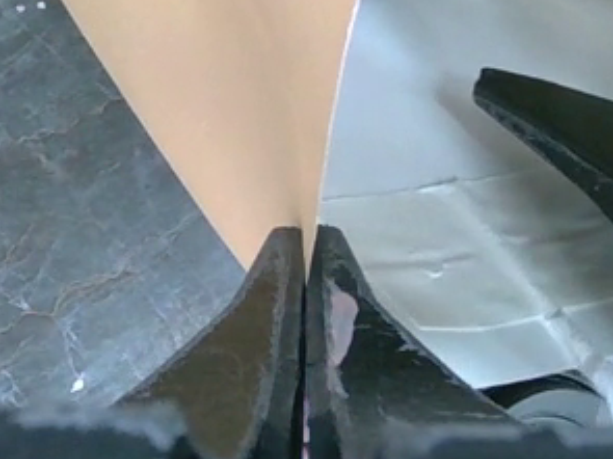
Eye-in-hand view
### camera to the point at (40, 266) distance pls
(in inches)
Roughly 12.2 in.

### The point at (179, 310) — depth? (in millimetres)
331 mm, roughly.

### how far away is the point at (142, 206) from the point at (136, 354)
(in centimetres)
Straight line: 5.2 cm.

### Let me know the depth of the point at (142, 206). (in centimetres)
Estimated at 32.6 cm.

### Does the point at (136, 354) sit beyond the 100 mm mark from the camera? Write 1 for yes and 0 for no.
1

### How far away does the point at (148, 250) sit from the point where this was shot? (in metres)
0.326 m.

